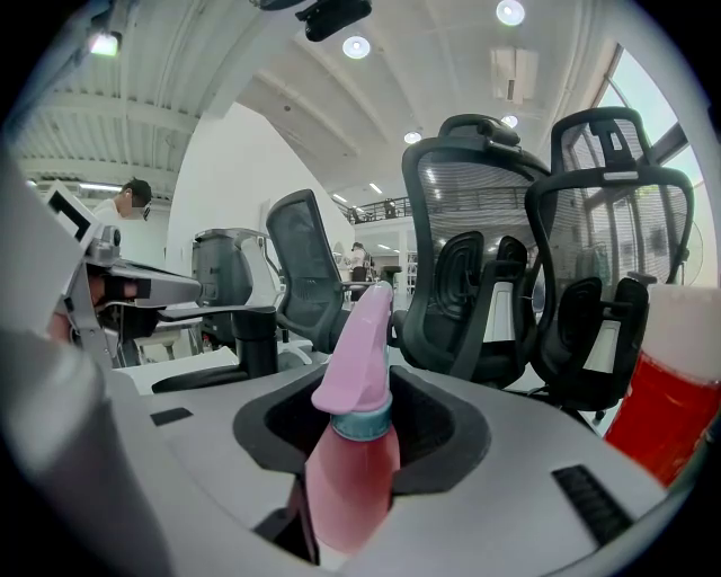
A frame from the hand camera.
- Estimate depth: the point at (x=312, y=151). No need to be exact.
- 509 cm.
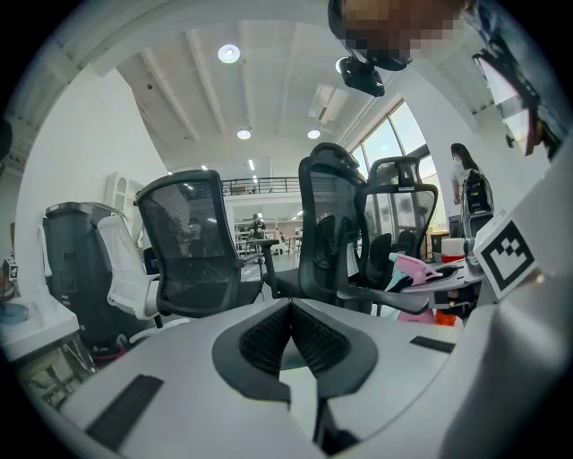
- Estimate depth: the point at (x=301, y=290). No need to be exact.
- 54 cm.
